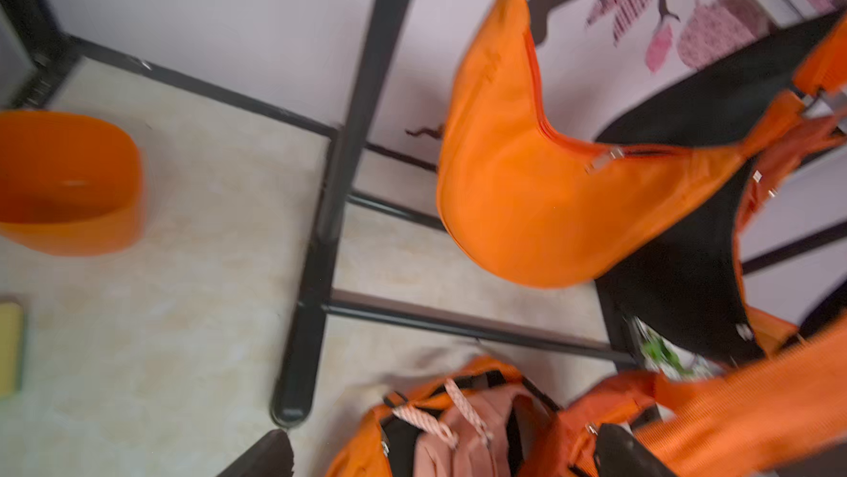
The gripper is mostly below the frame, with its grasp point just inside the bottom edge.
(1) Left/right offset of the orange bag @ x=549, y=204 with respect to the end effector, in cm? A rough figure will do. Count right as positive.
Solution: 10
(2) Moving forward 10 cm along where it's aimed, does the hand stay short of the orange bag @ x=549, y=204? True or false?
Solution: True
